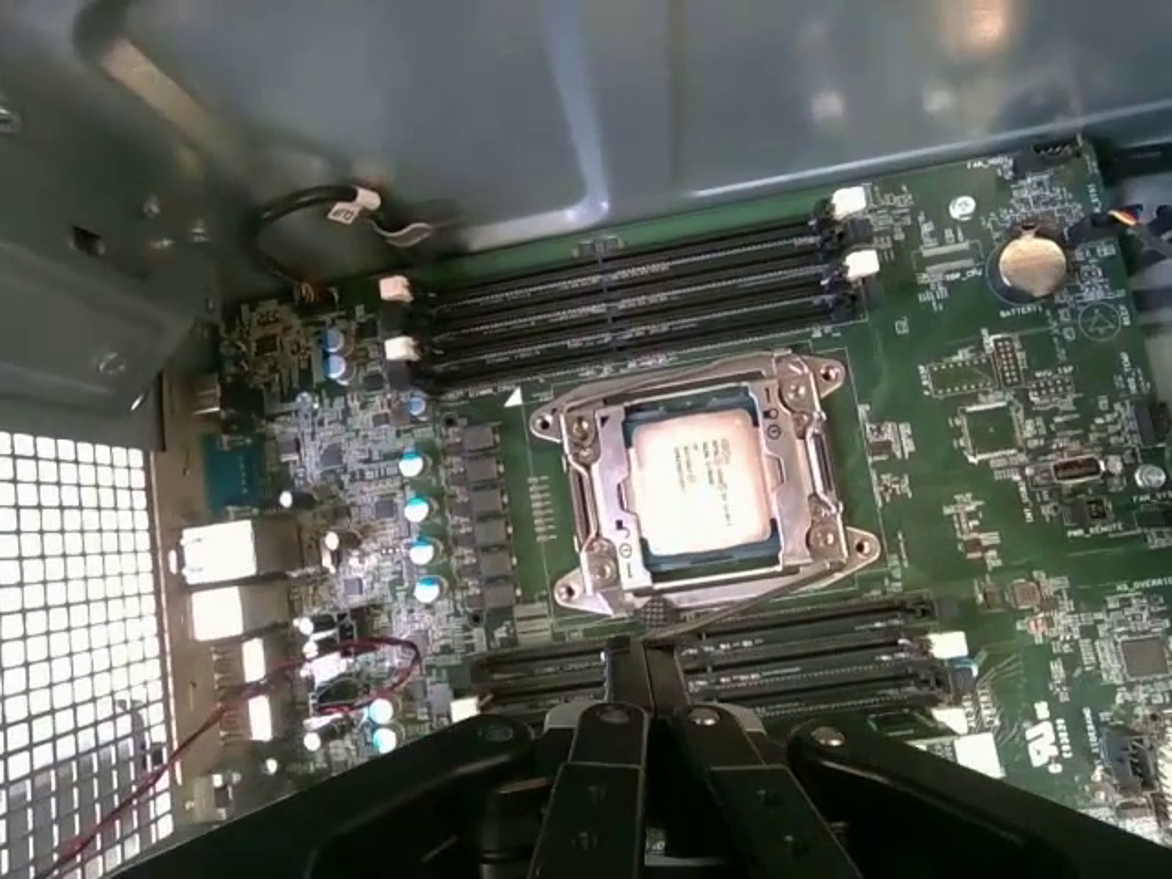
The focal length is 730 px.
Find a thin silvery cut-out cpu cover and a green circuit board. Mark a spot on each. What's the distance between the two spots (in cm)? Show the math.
Thin silvery cut-out cpu cover: pixel (801, 482), depth ≈ 22.3 cm
Green circuit board: pixel (1026, 438), depth ≈ 22.3 cm
Difference across the image ≈ 7.2 cm
Depth difference = 22.3 - 22.3 = 0.0 cm
Distance = √(difference across the image² + depth difference²) = √(7.2² + 0.0²) = 7.2 cm
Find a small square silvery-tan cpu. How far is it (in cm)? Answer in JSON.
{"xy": [711, 475], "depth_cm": 22.5}
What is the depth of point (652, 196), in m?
0.232
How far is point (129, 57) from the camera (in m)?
0.141
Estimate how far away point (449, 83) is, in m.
0.167
